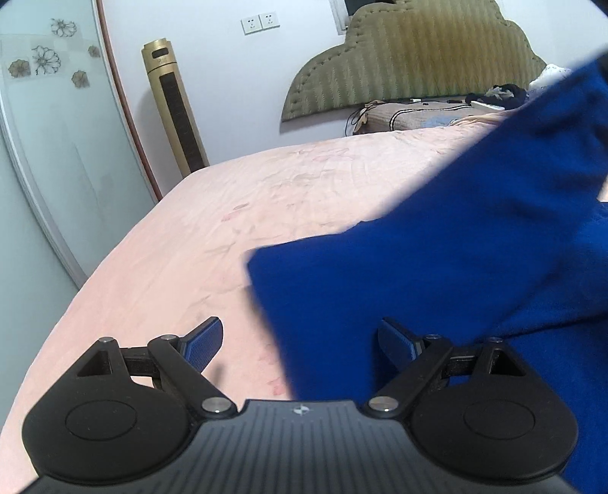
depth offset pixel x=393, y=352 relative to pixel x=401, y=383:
5 cm
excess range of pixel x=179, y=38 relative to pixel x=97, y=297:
69 cm
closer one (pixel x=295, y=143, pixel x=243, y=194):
pixel x=243, y=194
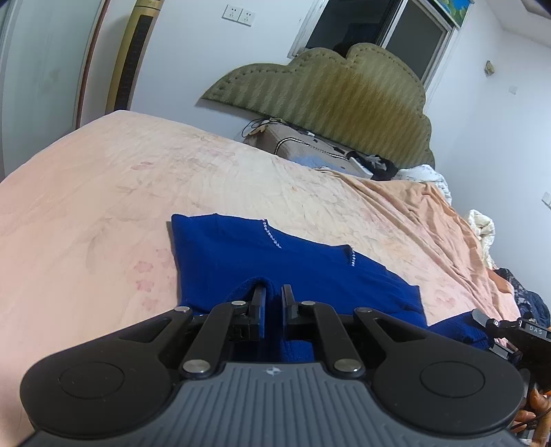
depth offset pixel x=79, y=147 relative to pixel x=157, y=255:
9 cm
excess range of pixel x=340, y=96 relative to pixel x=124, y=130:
92 cm
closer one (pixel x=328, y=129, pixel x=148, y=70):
pixel x=148, y=70
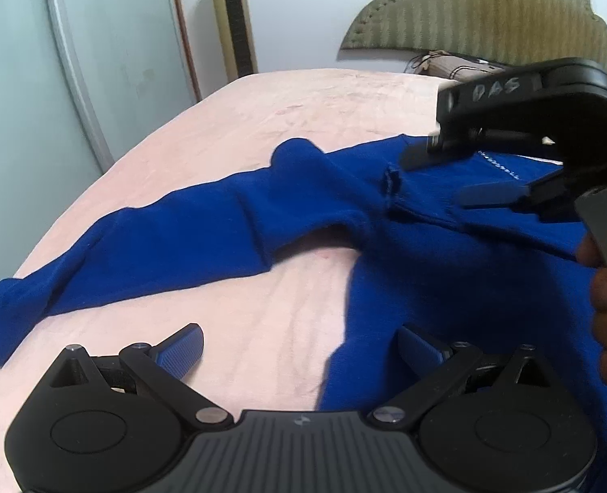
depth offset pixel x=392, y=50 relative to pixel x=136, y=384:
109 cm
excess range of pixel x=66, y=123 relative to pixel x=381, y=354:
47 cm
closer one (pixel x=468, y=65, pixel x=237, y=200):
pixel x=237, y=200
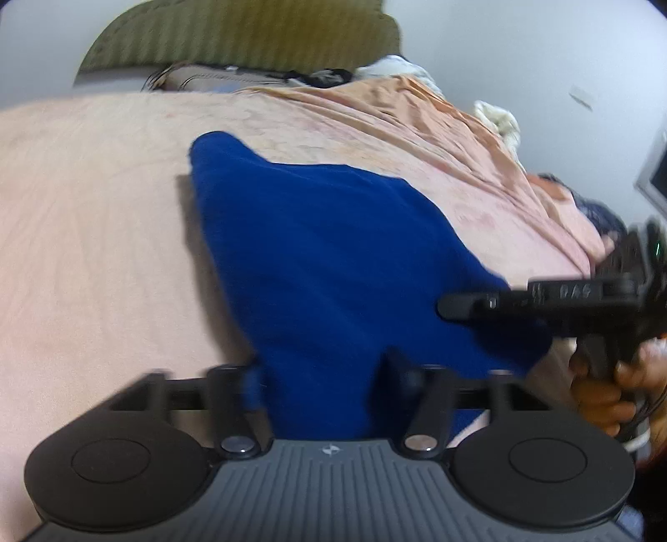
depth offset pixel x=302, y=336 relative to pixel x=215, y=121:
-26 cm
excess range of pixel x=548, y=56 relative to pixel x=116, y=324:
111 cm
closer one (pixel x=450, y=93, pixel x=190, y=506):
pixel x=190, y=506
